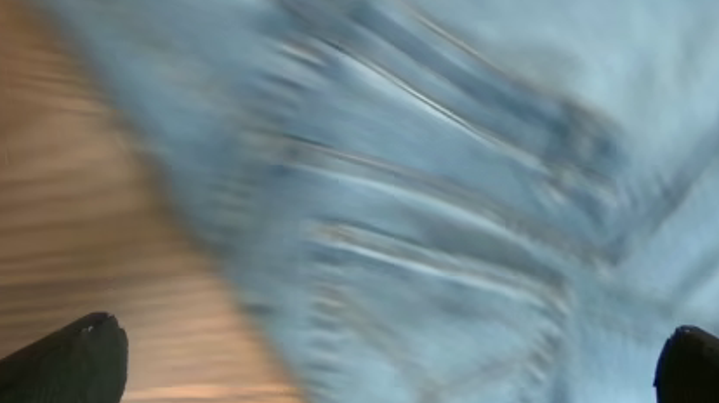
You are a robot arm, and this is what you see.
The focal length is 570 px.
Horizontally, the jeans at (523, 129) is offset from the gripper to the right.
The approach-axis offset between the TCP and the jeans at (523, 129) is 25cm.
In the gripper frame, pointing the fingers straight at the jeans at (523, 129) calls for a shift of 8cm right and 7cm down.
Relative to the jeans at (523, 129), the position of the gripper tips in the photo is lower.
